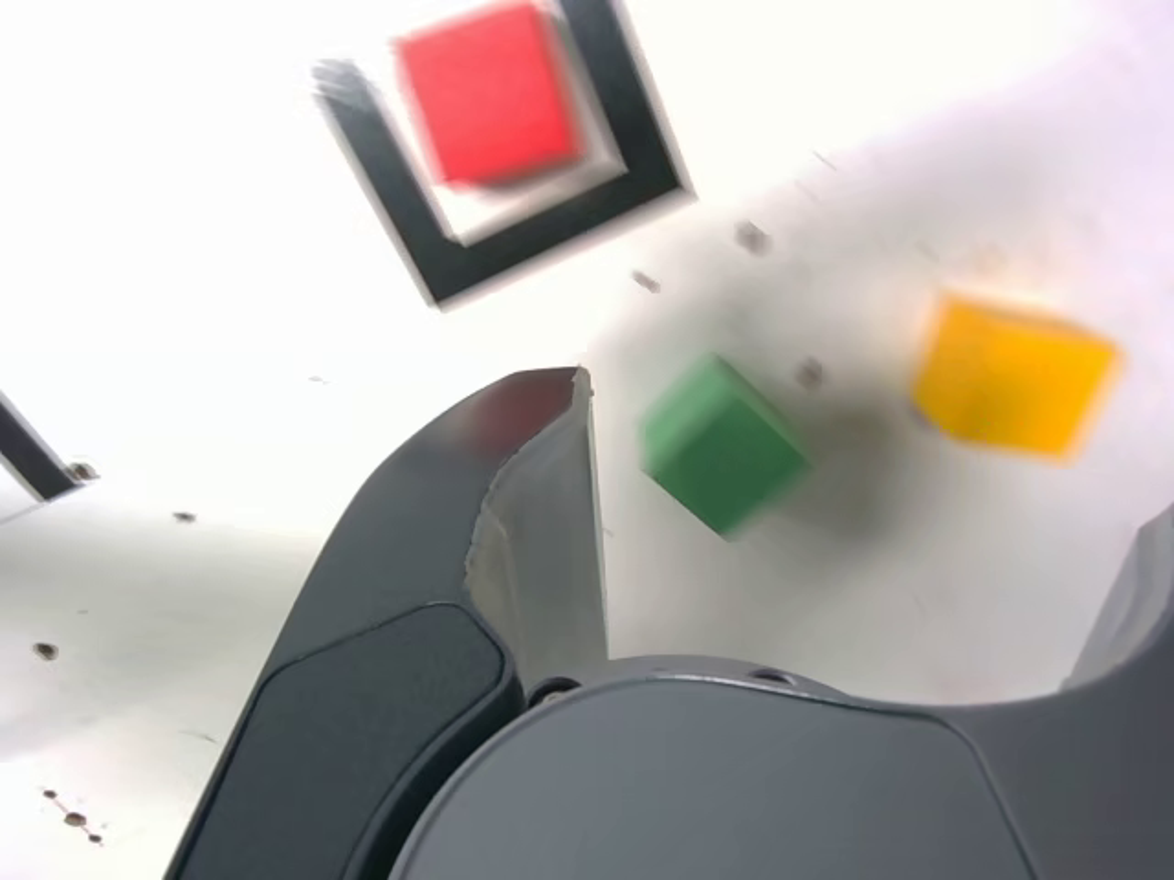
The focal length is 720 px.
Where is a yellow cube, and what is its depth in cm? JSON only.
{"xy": [1013, 380], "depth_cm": 22.3}
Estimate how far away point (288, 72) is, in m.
0.224
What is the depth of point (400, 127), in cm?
23.1
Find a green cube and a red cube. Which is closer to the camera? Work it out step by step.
Green cube: pixel (723, 453), depth ≈ 23.4 cm
Red cube: pixel (483, 72), depth ≈ 18.9 cm
Compare the depths: 18.9 < 23.4
Answer: red cube
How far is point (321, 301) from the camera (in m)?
0.256
